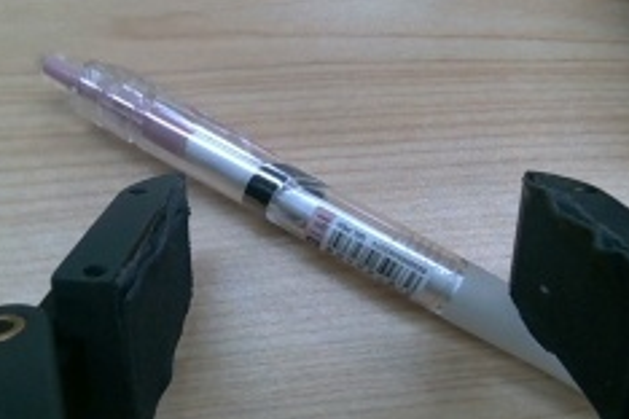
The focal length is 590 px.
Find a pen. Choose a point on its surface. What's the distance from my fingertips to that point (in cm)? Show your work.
Where the fingertips would meet: pixel (347, 217), depth ~ 11.2 cm
Pen: pixel (116, 98), depth ~ 12.2 cm
Ahead = object depth - fingertip depth = 12.2 - 11.2 = 1.0 cm
Right of the fingertips ~ -4.7 cm
Down from the fingertips ~ -2.5 cm
Total distance = sqrt(ahead**2 + right**2 + down**2) = sqrt(1.0**2 + (-4.7)**2 + (-2.5)**2) = 5.4 cm
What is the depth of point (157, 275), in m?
0.08
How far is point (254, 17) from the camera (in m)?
0.14
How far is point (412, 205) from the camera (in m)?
0.12
